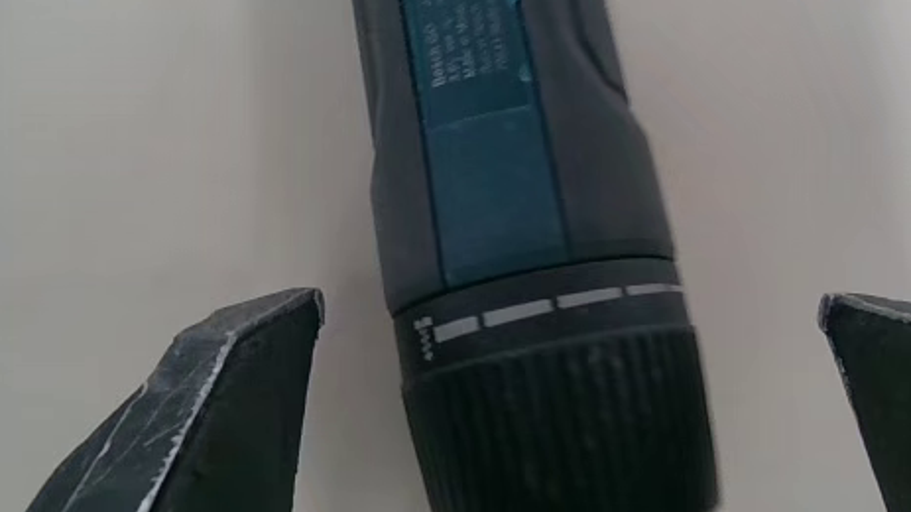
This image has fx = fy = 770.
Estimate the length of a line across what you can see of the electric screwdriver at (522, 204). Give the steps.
Physical size ≈ 3.5 cm
Edge pixels: (376, 230), (655, 182)
Apparent size = √((655 − 376)² + (230 − 182)²) = 283 px
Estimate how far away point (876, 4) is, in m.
0.139
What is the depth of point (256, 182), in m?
0.116
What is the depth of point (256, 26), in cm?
12.2
